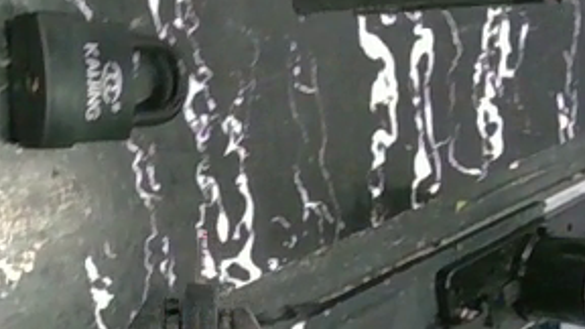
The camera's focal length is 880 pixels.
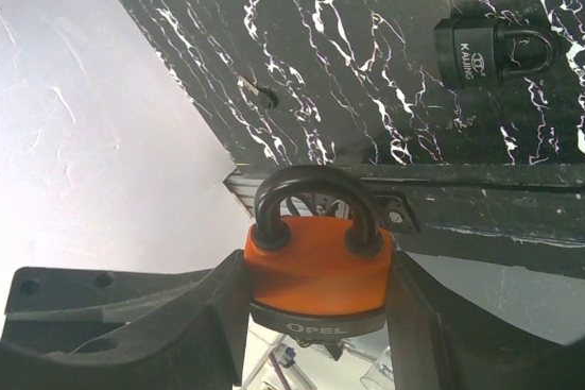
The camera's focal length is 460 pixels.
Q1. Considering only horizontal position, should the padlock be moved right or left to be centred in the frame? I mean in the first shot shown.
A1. right

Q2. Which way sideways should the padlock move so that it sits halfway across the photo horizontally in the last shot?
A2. left

